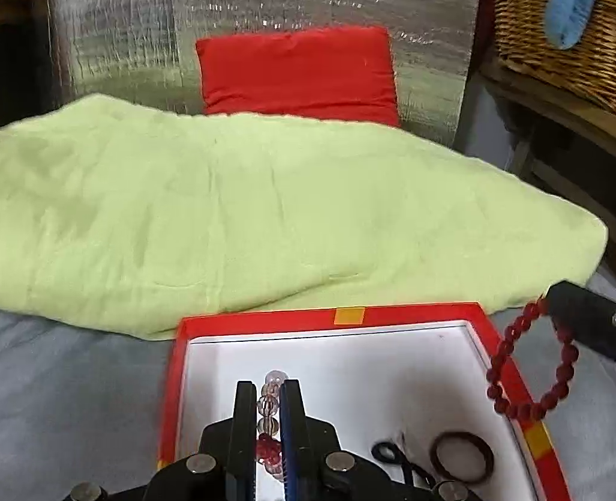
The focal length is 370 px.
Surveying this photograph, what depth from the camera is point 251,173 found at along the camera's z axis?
0.361m

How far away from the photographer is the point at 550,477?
0.185 m

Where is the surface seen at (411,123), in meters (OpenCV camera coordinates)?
(0.260, -0.316, 0.851)

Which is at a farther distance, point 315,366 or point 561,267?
point 561,267

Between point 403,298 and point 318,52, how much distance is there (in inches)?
22.97

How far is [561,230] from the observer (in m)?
0.362

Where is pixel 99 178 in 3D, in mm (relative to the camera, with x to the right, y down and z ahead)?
(-204, -77, 321)

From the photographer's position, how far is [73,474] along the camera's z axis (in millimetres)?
179

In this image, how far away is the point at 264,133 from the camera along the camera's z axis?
19.87 inches

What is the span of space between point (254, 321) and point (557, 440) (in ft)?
0.945

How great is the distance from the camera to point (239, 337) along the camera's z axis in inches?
11.46

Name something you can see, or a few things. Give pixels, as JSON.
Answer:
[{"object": "maroon ring band", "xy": [463, 455]}, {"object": "red tray", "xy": [511, 395]}, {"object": "dark red bead bracelet", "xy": [532, 365]}]

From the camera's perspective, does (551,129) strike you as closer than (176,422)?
No

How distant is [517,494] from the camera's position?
191 mm

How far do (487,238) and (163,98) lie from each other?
72.9 centimetres

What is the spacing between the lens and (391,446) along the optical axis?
0.724 feet

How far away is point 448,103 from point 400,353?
0.745 metres

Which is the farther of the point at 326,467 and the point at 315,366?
the point at 315,366
